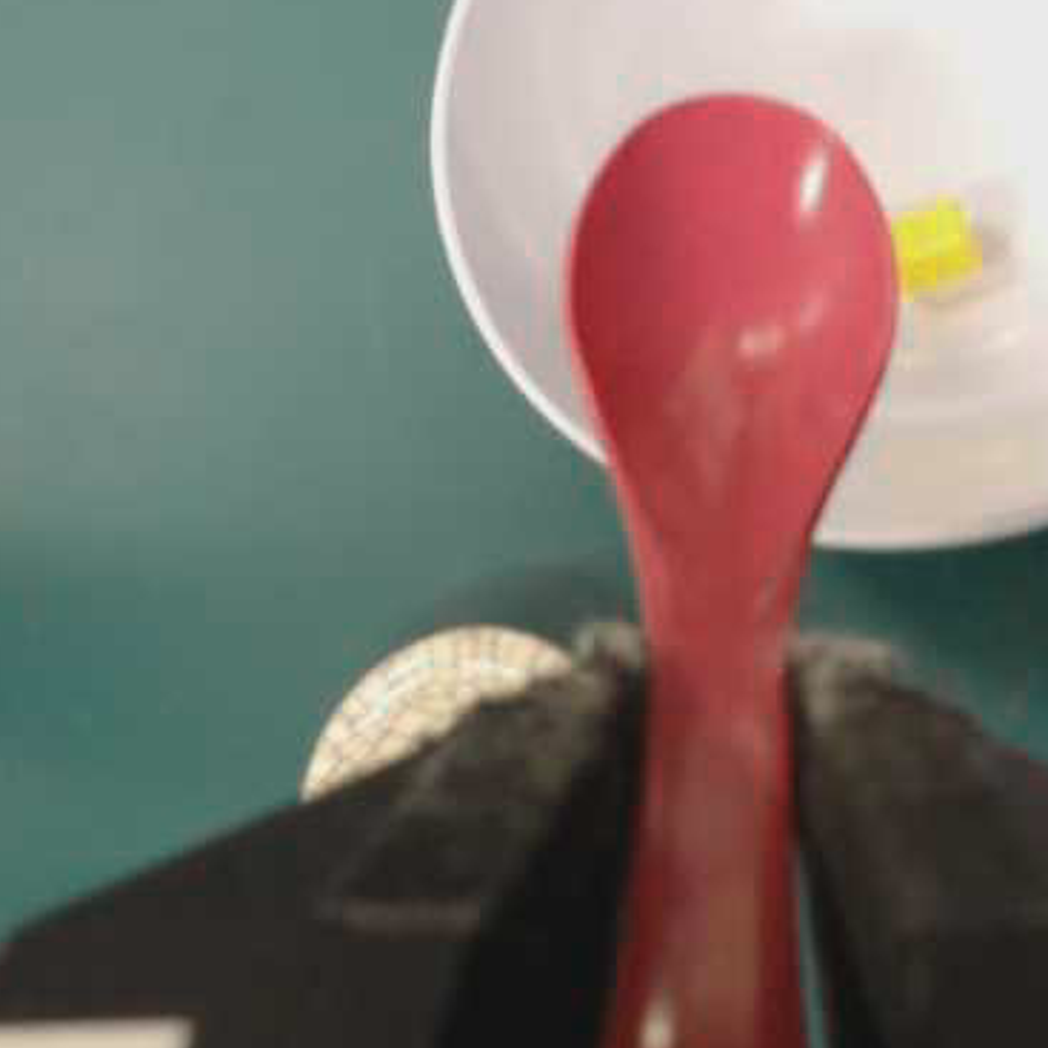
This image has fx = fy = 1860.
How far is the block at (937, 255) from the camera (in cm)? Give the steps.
Physical size ≈ 1.5 cm
Edge pixels: (924, 209), (947, 288)
Size in pixels = √((947 − 924)² + (288 − 209)²) = 82 px
Depth = focal length × physical size / size in pixels = 1860 × 1.5 / 82 = 34.0 cm
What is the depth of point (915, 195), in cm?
33.8
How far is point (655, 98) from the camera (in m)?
0.335
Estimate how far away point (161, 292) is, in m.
0.378
